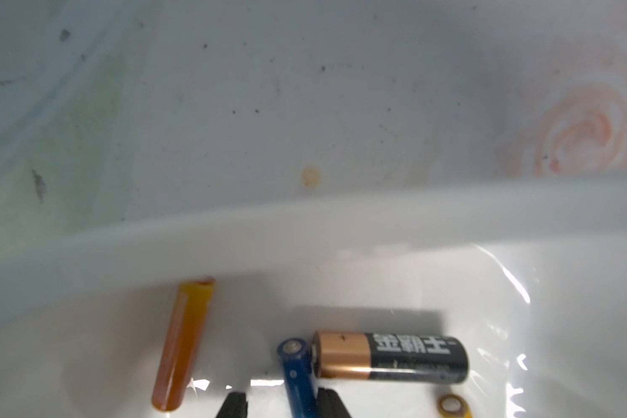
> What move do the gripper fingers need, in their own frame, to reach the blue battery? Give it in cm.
Right: 0.4 centimeters; up: 1.3 centimeters; forward: 0.5 centimeters.
